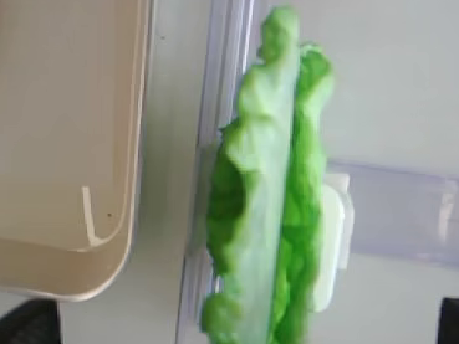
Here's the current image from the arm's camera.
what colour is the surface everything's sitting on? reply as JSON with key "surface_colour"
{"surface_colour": "white"}
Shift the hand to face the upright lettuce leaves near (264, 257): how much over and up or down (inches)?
0.1 to the right, 0.8 up
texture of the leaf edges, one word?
ruffled
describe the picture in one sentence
A ruffled green lettuce leaf with a pale rib is in front of a clear plastic container, with a beige tray to the left and dark gripper tips at the bottom corners.
